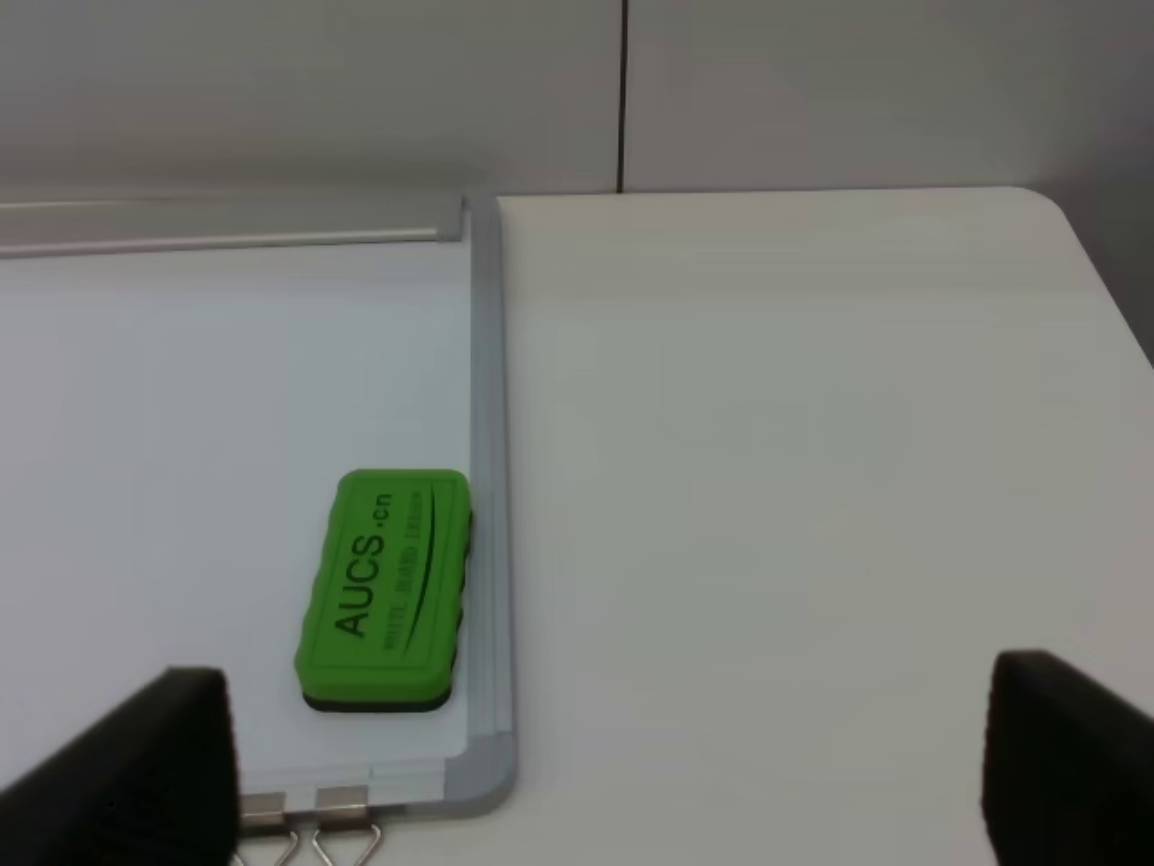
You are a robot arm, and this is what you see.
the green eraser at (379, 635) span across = 2.3 inches.
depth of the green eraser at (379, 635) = 16.4 inches.
